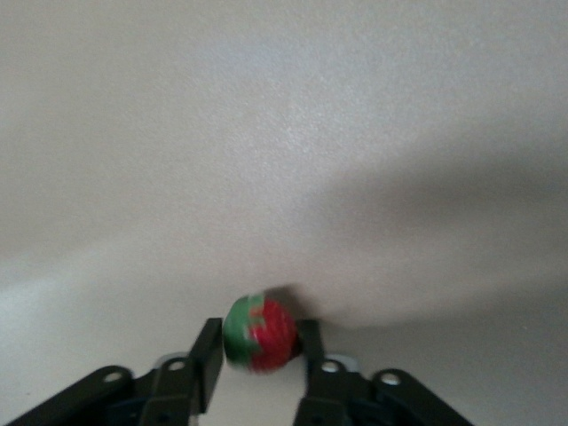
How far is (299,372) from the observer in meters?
0.165

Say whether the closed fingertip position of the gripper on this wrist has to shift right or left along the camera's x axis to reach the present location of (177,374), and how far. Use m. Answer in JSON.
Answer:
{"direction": "left", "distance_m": 0.024}

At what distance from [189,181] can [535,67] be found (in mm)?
146

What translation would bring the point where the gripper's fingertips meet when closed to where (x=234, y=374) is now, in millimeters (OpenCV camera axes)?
(-16, 24, 14)

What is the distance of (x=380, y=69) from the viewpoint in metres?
0.131

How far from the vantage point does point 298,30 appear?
0.139 m

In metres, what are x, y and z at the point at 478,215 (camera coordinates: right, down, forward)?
(0.072, 0.000, 0.128)

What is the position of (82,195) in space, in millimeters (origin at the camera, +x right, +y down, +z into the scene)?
(-116, -11, 194)

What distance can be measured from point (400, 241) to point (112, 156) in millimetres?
151

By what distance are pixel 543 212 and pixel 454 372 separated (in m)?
0.072

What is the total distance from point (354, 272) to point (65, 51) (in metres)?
0.188

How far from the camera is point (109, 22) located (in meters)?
0.169

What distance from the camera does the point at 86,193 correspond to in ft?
0.631

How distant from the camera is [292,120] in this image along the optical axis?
0.146 meters

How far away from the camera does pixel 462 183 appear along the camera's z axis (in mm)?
128

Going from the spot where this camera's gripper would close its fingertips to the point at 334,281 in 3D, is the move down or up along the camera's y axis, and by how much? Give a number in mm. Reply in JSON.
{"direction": "up", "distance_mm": 30}

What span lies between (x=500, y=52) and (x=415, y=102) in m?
0.031

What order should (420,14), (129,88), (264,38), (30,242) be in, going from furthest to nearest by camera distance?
(30,242) > (129,88) > (264,38) > (420,14)

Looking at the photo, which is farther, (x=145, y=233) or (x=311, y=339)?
(x=145, y=233)

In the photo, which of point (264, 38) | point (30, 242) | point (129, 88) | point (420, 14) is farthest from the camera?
point (30, 242)

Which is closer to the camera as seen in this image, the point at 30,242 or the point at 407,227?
the point at 407,227

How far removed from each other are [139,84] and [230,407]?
0.174 m

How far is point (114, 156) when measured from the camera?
0.181 m

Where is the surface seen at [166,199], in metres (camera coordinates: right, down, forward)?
(-0.061, -0.008, 0.174)

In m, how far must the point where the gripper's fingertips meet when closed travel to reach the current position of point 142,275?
0.077

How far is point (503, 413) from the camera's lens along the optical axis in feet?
0.447

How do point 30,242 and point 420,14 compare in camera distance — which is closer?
point 420,14
